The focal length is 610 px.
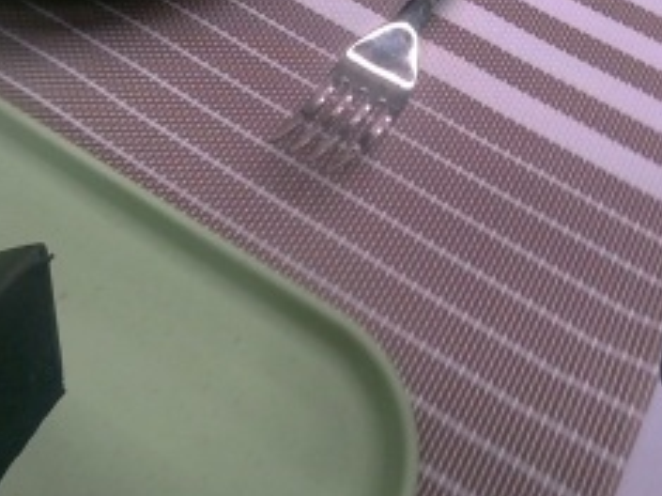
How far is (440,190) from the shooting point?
17.2cm

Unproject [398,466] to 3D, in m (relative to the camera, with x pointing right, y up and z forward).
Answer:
(0.014, -0.047, 0.134)

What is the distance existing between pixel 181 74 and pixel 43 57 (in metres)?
0.041

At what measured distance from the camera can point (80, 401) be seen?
0.139 meters

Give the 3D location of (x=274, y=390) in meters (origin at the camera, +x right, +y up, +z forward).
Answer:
(-0.013, -0.033, 0.144)

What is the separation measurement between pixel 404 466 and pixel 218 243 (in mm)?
65

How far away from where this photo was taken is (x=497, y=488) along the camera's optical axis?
0.145 meters

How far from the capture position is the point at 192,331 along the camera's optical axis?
147 millimetres

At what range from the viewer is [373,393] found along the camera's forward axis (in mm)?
142

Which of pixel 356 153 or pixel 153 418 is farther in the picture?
pixel 356 153

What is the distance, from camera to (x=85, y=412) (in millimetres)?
138

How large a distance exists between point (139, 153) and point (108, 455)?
7.9cm

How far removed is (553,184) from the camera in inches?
6.96

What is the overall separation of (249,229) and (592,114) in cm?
11.0

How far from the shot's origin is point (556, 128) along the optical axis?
184 mm

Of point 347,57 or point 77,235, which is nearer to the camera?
point 77,235

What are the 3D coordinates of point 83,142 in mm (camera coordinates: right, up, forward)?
(-69, 29, 166)

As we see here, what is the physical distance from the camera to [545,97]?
0.188 metres

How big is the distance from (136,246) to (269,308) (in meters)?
0.037

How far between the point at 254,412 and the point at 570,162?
0.114 metres

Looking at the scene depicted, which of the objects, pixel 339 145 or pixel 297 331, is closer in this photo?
pixel 297 331
